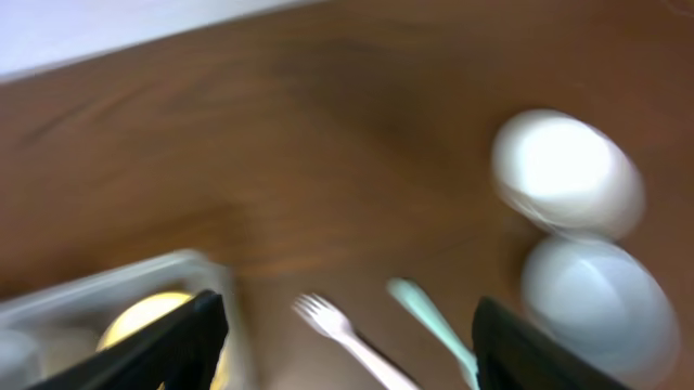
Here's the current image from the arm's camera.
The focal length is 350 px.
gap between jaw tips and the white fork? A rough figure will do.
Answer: Around 12in.
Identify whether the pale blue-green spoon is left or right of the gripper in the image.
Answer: Right.
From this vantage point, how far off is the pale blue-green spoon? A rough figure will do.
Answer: Around 15in.
